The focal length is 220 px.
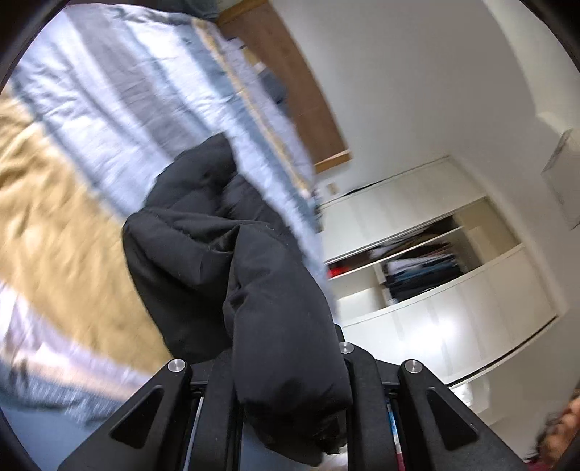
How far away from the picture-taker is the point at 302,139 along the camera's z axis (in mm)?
1928

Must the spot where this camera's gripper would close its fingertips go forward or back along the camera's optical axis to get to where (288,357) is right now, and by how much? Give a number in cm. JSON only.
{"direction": "back", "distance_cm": 6.4}

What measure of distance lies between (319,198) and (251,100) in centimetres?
147.2

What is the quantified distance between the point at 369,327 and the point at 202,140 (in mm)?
1681

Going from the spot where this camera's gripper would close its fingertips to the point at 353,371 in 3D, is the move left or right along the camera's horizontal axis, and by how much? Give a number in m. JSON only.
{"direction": "right", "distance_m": 0.022}

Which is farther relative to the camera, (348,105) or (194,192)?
(348,105)

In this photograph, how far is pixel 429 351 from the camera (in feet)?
4.165

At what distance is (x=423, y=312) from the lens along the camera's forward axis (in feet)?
4.765

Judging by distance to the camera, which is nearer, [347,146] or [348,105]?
[348,105]

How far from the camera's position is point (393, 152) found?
6.978ft

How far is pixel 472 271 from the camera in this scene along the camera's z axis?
4.512ft

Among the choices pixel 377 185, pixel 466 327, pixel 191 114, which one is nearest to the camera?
pixel 191 114

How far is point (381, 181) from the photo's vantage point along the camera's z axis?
95.58 inches

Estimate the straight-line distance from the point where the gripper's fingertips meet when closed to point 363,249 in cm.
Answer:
207.4

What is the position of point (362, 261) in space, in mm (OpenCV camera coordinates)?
(690, 163, 2161)

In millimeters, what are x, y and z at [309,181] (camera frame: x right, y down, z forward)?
(131, -537, 1823)

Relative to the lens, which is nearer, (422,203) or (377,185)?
(422,203)

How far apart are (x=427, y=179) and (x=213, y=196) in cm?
251.5

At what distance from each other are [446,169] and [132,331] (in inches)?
114.17

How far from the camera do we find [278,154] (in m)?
1.338

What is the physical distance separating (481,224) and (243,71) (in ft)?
9.355

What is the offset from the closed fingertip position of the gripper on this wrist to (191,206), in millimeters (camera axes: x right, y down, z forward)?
(-149, -92, 170)

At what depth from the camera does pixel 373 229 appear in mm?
2145

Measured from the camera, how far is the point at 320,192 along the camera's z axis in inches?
98.50

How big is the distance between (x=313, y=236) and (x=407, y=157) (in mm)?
1718

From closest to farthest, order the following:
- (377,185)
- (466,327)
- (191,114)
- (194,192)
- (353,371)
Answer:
1. (353,371)
2. (194,192)
3. (191,114)
4. (466,327)
5. (377,185)

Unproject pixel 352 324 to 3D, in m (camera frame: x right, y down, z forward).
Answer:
(0.485, 0.654, 1.705)
